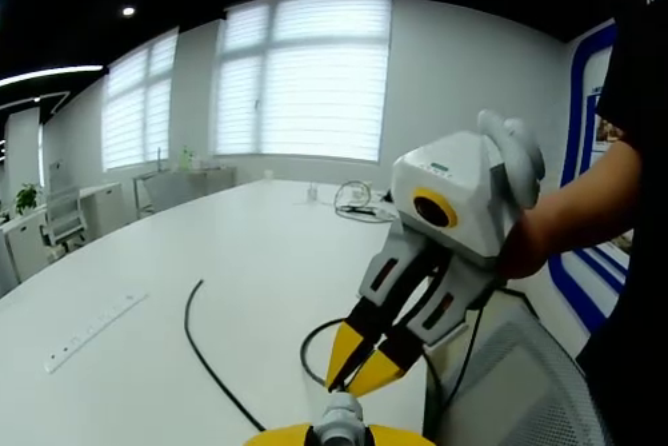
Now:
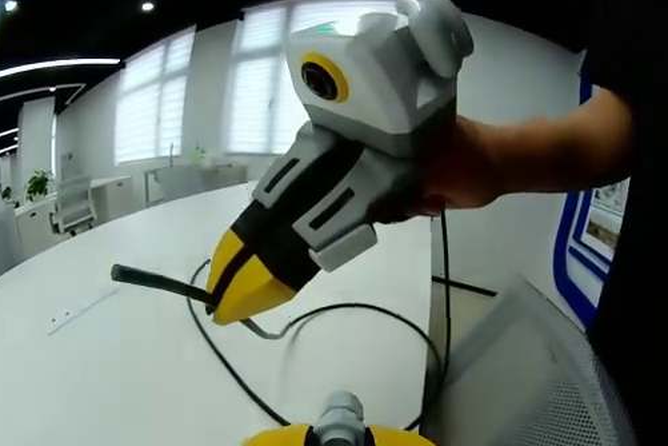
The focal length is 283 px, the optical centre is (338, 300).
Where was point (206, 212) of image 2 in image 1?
[199, 222]
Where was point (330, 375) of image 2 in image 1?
hidden
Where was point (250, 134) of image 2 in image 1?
[237, 135]
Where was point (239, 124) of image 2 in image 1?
[226, 126]
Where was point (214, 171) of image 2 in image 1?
[202, 175]
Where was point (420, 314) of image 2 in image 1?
hidden
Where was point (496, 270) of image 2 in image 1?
hidden
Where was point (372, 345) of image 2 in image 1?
hidden
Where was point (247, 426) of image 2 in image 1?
out of view
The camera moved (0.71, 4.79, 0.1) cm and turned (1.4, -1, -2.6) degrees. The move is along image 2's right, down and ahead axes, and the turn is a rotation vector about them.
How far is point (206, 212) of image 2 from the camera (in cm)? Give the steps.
Match in image 1: (199, 222)
Lens distortion: too large to triangulate
Estimated depth ≈ 97.7 cm
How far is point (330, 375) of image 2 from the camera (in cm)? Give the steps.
Match in image 1: hidden, so can't triangulate
Estimated depth ≈ 34.7 cm
